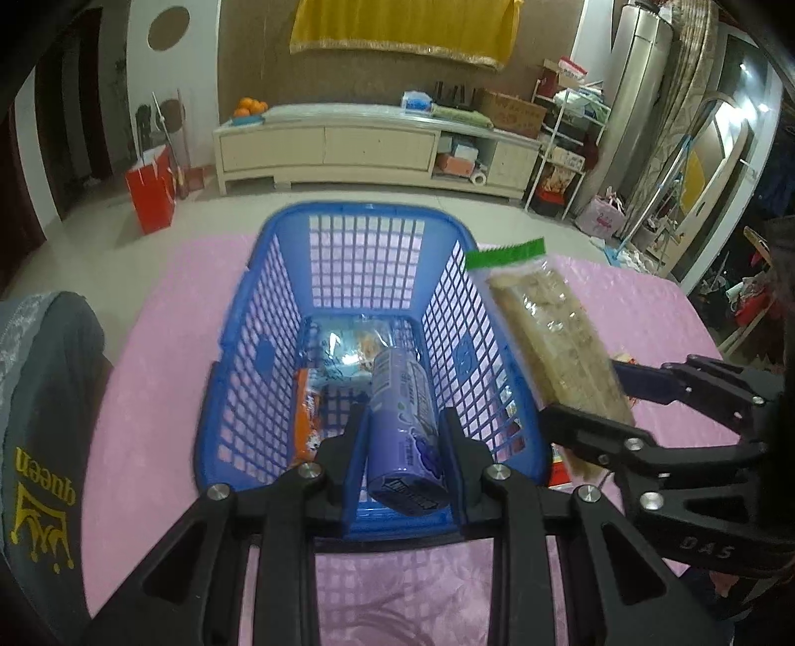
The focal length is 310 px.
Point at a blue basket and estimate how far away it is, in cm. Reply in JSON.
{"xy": [368, 214], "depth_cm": 24.9}
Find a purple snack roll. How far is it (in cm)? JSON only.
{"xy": [405, 438], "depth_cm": 8.8}
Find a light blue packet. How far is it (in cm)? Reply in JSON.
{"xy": [348, 356], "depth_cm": 25.4}
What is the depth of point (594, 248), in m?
1.43
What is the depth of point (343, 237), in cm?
26.4
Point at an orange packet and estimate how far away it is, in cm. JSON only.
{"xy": [306, 423], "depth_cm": 22.2}
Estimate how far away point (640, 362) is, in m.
0.35
